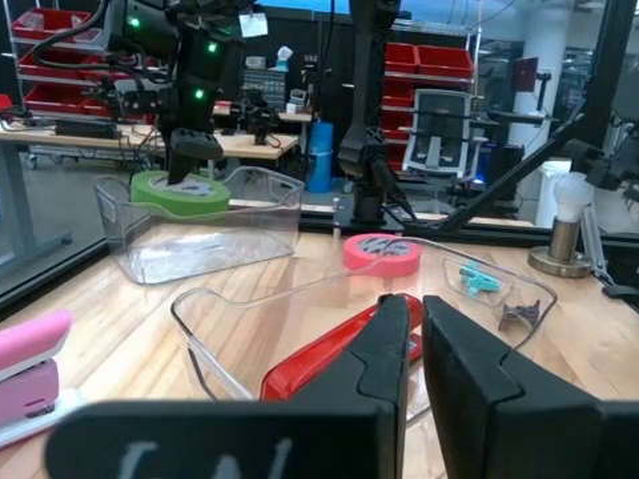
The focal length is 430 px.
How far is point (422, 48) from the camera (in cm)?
368.2
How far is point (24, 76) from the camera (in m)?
3.679
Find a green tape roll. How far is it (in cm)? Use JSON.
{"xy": [209, 201], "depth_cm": 55.1}
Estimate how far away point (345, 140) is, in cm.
71.1
